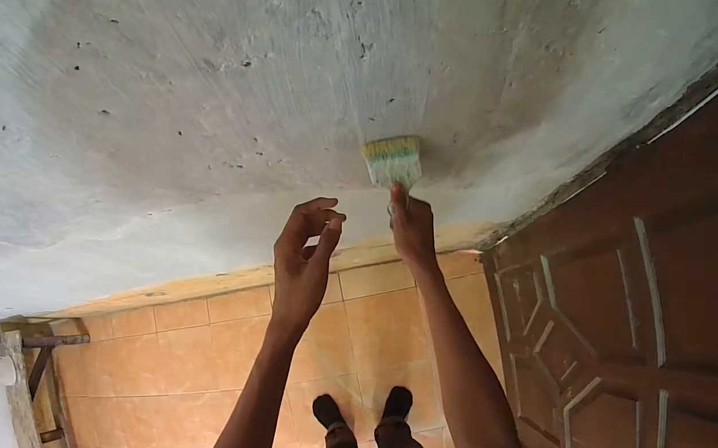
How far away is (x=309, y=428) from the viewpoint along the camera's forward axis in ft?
4.067

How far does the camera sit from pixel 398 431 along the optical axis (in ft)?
3.704

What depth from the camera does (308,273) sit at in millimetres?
362

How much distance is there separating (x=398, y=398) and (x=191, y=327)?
946mm

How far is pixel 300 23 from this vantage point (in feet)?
0.748

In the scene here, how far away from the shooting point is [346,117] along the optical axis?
369 mm

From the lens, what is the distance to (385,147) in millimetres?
440

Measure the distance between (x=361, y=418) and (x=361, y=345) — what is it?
300mm

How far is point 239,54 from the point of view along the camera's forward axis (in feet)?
0.810

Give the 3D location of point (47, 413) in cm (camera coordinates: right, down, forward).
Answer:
(-166.2, 92.6, 108.5)

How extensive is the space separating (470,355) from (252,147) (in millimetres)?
363

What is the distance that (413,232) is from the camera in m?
0.475

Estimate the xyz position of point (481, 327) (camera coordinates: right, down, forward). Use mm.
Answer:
(498, 404, 1308)

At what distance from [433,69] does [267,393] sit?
14.58 inches

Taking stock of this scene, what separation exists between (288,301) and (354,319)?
107.8cm

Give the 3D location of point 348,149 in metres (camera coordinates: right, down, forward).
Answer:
(-0.013, -0.095, 0.441)

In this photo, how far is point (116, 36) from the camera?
17.8 cm
